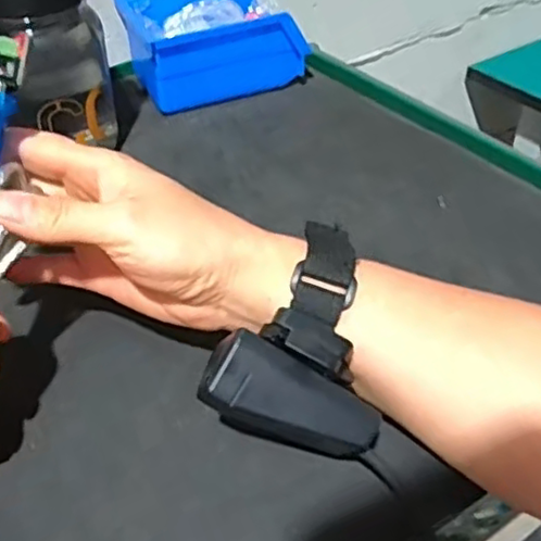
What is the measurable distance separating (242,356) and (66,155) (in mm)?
128

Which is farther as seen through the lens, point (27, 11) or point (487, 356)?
point (27, 11)

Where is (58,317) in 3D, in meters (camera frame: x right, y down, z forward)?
(-0.124, 0.027, 0.410)

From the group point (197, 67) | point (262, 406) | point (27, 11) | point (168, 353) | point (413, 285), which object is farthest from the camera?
point (197, 67)

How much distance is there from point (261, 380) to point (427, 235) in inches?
8.24

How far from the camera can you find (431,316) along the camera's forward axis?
0.31 metres

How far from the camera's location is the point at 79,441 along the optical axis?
0.34 meters

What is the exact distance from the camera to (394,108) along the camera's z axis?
58.1cm

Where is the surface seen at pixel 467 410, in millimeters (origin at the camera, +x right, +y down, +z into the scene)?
(80, 57, 303)

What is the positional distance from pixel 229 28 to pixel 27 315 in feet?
0.93

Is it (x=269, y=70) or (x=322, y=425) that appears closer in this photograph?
(x=322, y=425)

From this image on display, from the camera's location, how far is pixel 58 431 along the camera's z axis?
0.34 metres

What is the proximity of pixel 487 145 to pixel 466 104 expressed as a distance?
47.9 centimetres

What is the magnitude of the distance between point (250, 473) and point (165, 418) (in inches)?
2.05

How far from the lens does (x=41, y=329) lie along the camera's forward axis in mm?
401

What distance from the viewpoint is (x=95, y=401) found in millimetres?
357

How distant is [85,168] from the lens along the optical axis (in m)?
0.32

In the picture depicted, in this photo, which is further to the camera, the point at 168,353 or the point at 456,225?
the point at 456,225

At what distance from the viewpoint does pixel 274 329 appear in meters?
0.30

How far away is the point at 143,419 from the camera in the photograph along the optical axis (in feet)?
1.14

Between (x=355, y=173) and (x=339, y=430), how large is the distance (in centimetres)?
26.2

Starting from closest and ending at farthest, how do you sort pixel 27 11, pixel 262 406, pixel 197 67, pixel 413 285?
pixel 262 406
pixel 413 285
pixel 27 11
pixel 197 67

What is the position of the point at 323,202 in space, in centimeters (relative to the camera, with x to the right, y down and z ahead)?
(3.5, -4.6, 48.0)
